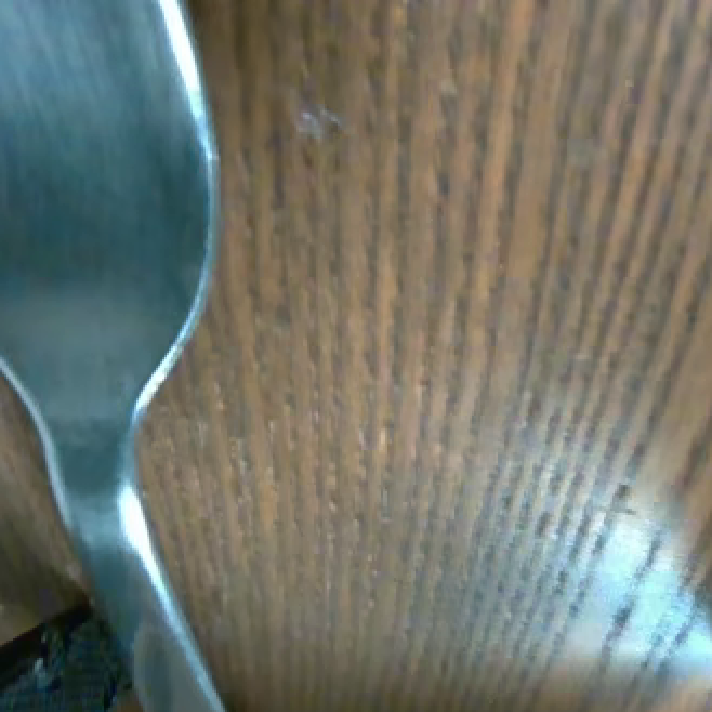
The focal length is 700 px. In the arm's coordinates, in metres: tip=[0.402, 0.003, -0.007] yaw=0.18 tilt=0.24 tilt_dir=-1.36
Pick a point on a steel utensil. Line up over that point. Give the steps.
Steel utensil: pixel (63, 241)
Going straight down, the gripper lands at: (420, 627)
Error right in the image ~ -0.031 m
Error up in the image ~ 0.059 m
Image right, in the arm's axes = (cos(yaw), sin(yaw)) = (cos(0.18), sin(0.18)) = (0.984, 0.179)
Image up, in the arm's axes = (-sin(yaw), cos(yaw)) = (-0.179, 0.984)
Move = error right * image right + error up * image up = -0.031 * (0.984, 0.179) + 0.059 * (-0.179, 0.984) = (-0.041, 0.053) m
Goal = tip + move = (0.402, 0.003) + (-0.041, 0.053) = (0.361, 0.056) m
Distance to move = sqrt((-0.041)**2 + 0.053**2) = 0.067 m
Lined up before the move (within 0.02 m)? 0.067 >= 0.02, so no
